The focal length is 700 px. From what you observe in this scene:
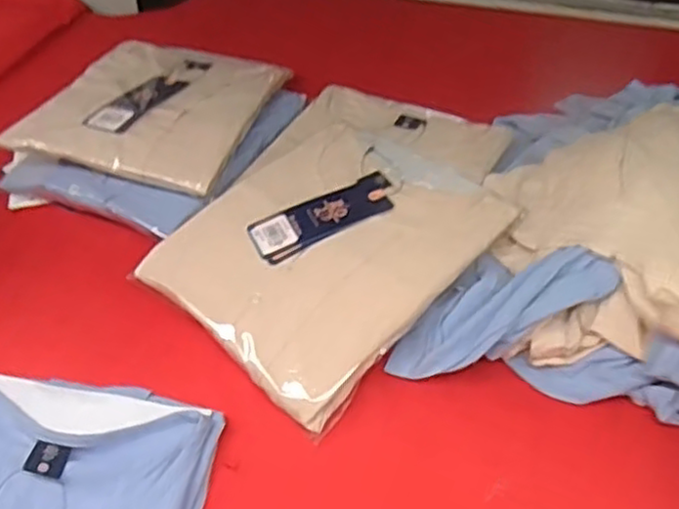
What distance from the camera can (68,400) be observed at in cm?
51.7

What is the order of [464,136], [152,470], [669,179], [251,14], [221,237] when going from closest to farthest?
[152,470], [669,179], [221,237], [464,136], [251,14]

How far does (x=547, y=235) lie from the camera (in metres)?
0.569

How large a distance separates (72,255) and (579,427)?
0.450 meters

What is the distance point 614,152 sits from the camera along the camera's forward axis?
1.910 feet

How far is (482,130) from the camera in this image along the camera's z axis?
2.356ft

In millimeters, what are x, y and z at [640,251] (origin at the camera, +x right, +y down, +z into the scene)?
(219, -2, 507)

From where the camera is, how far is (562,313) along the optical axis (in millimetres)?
525

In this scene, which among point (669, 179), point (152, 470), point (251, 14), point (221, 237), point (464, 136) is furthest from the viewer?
point (251, 14)

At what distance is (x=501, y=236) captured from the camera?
1.942ft

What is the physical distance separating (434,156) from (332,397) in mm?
274

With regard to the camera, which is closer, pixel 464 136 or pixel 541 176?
pixel 541 176

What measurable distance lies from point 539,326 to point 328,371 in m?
0.162

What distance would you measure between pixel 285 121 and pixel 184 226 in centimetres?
19.6

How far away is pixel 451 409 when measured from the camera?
0.512 metres

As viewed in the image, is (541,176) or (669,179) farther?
(541,176)

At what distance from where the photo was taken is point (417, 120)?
740 mm

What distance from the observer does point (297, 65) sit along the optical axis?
3.264 ft

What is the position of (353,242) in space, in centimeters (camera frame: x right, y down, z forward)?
(1.1, -1.0, 57.7)

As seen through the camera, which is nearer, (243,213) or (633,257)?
(633,257)

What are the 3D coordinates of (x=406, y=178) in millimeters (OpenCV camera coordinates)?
(61, -69, 630)

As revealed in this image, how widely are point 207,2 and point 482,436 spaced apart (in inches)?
30.31

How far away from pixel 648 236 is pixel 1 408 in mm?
494
